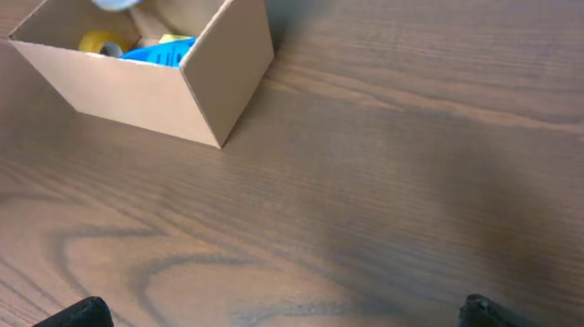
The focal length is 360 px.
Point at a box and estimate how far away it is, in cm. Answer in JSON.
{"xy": [183, 102], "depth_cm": 29.3}
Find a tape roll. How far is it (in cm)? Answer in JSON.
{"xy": [103, 43], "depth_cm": 38.2}
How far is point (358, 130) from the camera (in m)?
0.327
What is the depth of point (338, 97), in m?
0.351
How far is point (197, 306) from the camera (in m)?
0.269
